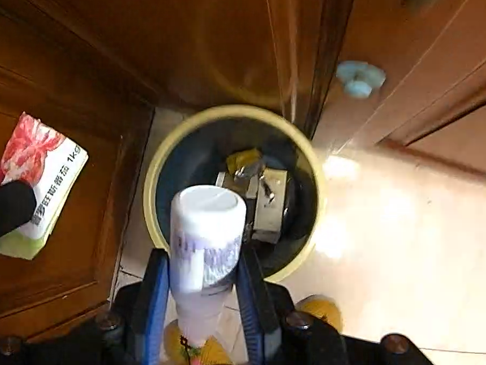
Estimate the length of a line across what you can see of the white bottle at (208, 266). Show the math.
True size ≈ 2.2 cm
Edges: (170, 264), (234, 268)
Size in the image = √((234 - 170)² + (268 - 264)²) = 64 px
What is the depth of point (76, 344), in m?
0.067
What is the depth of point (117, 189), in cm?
60.1
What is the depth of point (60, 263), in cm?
46.1
